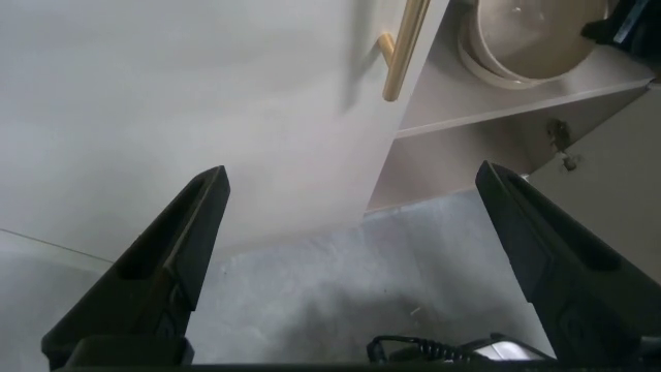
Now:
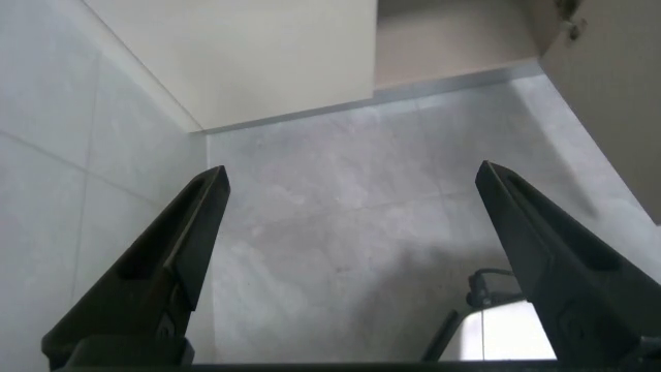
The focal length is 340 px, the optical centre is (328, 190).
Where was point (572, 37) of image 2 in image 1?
[568, 168]
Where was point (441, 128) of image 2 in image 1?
[429, 241]
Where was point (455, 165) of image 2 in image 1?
[449, 286]
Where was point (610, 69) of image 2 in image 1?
[615, 209]
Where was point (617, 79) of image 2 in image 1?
[622, 219]
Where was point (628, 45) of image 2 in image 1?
[636, 193]
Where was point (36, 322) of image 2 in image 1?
out of view
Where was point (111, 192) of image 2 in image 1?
out of view
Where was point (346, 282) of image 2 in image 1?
out of view
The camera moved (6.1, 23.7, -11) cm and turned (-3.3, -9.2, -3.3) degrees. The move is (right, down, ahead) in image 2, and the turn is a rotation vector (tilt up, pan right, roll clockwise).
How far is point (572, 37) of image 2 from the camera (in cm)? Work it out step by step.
Match in image 1: (568, 168)
Lens distortion: small
Without the rotation = (568, 168) rotated by (3.3, 9.2, 3.3) degrees = (664, 161)
Parallax in y = 161 − 37 = 124 px
Pixels from centre = 161 − 190 = -29 px
Depth = (focal length × move down − pixels from centre × move ahead) ÷ parallax = (340 × 23.7 − (-29) × (-11)) ÷ 124 = (8058 − 319) ÷ 124 = 7739 ÷ 124 = 62.4 cm
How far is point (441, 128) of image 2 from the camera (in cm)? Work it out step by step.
Match in image 1: (429, 241)
Lens distortion: small
Without the rotation = (429, 241) rotated by (3.3, 9.2, 3.3) degrees = (488, 231)
Parallax in y = 231 − 128 = 103 px
Pixels from centre = 231 − 190 = 41 px
Depth = (focal length × move down − pixels from centre × move ahead) ÷ parallax = (340 × 23.7 − 41 × (-11)) ÷ 103 = (8058 − (-451)) ÷ 103 = 8509 ÷ 103 = 82.6 cm
